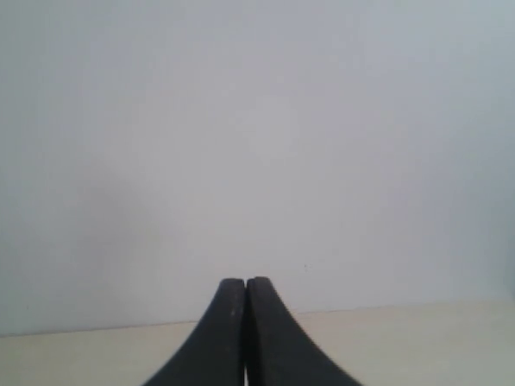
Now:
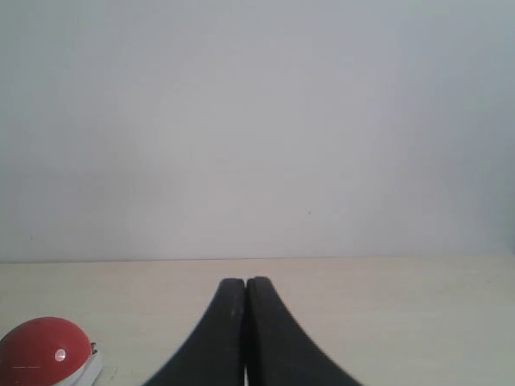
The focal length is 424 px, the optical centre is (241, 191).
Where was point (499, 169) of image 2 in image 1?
[489, 212]
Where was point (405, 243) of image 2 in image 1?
[405, 291]
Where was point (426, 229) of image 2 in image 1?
[425, 276]
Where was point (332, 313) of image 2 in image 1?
hidden
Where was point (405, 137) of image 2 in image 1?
[395, 187]
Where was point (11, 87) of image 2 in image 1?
[9, 161]
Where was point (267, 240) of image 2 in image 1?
hidden
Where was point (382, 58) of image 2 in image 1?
[364, 114]
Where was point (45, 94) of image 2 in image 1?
[42, 166]
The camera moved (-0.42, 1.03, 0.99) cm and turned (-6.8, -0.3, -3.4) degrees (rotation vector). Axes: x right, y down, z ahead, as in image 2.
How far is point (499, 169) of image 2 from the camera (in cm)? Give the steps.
In image 1: (489, 212)
Lens distortion: small
Corrected for the turn = (489, 212) rotated by (6.8, 0.3, 3.4) degrees = (492, 176)
Disparity in x = 492 − 499 = -7 px, too small to triangulate
Estimated depth ≈ 66.0 cm
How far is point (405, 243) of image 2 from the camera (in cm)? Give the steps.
In image 1: (405, 291)
Lens distortion: small
Corrected for the turn = (405, 291) rotated by (6.8, 0.3, 3.4) degrees = (399, 249)
Disparity in x = 399 − 405 = -6 px, too small to triangulate
Estimated depth ≈ 70.4 cm
